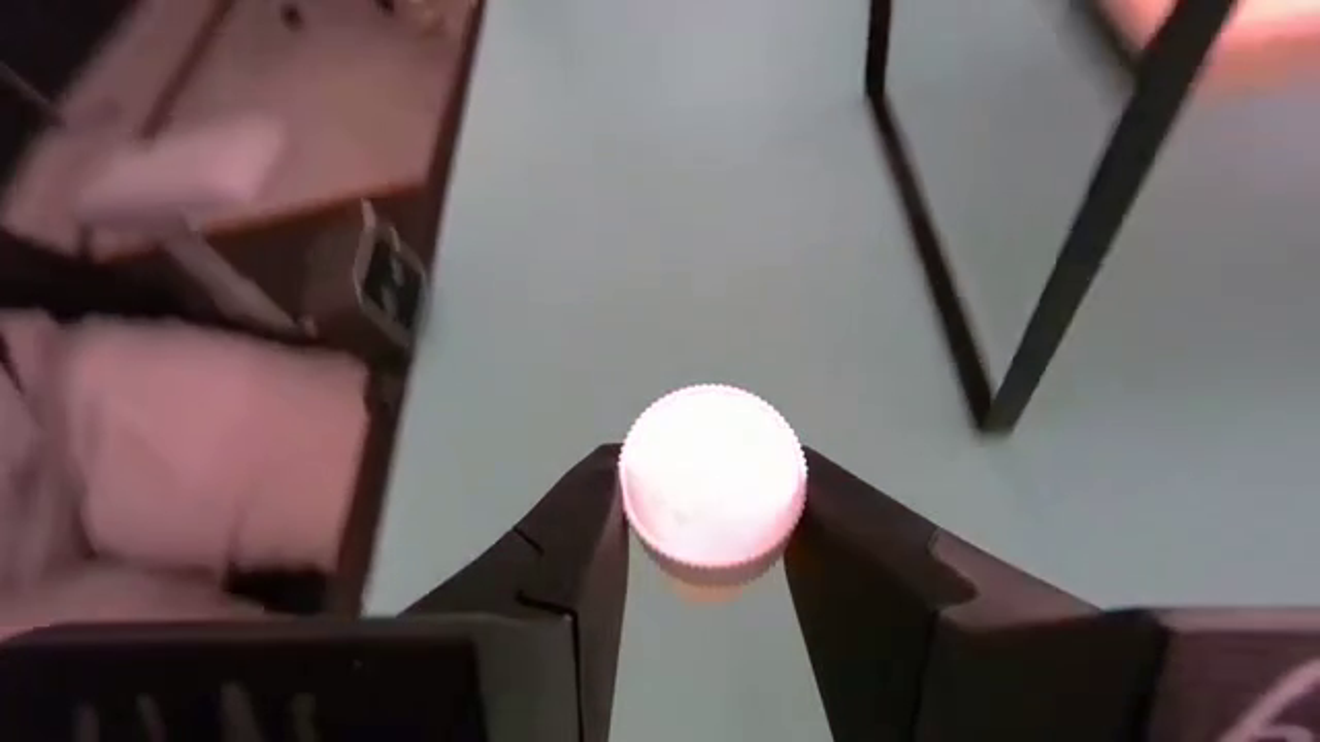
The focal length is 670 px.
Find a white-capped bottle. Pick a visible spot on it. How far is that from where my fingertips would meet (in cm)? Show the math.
Where the fingertips would meet: pixel (720, 482), depth ≈ 10.9 cm
White-capped bottle: pixel (710, 475), depth ≈ 9.1 cm
Ahead = object depth - fingertip depth = 9.1 - 10.9 = -1.8 cm
Right of the fingertips ≈ -0.3 cm
Down from the fingertips ≈ -0.4 cm
Distance = √(ahead² + right² + down²) = √((-1.8)² + (-0.3)² + (-0.4)²) = 1.9 cm
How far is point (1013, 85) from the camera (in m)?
0.326
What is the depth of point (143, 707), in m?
0.035
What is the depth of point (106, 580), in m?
0.477
